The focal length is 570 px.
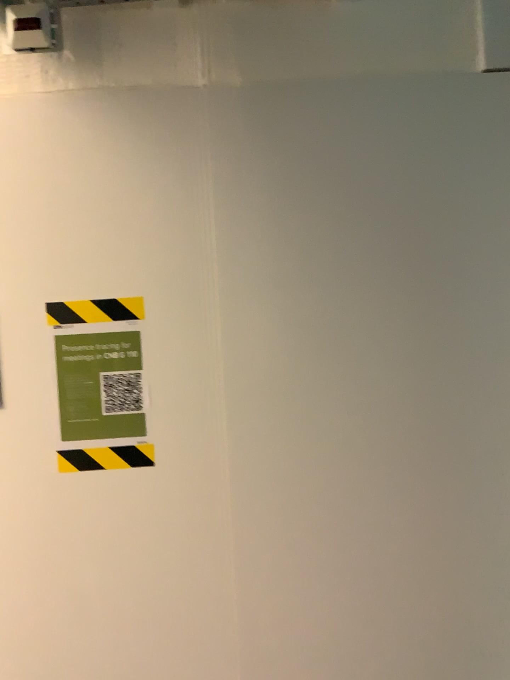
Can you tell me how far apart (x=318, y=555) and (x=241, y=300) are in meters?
0.58

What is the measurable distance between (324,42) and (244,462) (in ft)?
3.02

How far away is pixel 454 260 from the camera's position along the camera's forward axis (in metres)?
1.21

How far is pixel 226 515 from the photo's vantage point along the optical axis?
4.05 feet

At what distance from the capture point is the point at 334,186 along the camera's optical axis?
121 centimetres

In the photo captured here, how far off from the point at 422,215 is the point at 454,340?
0.28 metres

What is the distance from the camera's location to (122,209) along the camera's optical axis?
121 centimetres

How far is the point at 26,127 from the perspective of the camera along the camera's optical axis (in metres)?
1.21

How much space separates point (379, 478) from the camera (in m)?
1.23

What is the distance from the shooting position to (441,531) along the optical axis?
1229 millimetres

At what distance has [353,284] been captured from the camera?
121 cm

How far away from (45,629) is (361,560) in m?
0.71

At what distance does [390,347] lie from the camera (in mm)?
1216

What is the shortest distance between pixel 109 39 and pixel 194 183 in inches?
14.4

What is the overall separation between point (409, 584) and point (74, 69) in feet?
4.39

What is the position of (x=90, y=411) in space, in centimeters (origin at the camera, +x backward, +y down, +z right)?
(-123, 17, -36)

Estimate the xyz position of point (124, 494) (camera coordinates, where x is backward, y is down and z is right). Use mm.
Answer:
(-1236, 353, -282)

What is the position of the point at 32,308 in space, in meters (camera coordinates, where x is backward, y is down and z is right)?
(-1.22, -0.05, -0.48)
